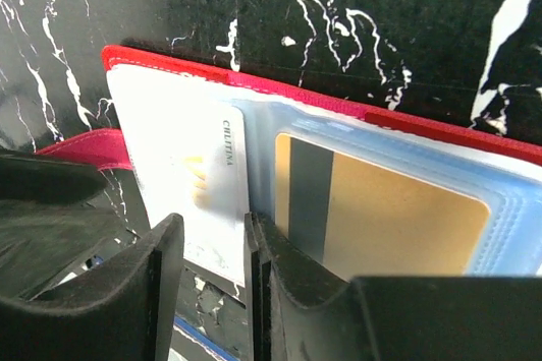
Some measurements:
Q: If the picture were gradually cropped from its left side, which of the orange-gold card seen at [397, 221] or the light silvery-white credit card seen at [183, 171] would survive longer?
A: The orange-gold card
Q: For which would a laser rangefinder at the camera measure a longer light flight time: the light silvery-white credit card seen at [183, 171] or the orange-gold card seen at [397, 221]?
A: The light silvery-white credit card
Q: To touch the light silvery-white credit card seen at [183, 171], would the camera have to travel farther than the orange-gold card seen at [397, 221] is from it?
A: Yes
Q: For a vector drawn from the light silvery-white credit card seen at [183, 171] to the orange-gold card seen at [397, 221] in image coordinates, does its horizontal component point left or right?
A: Right
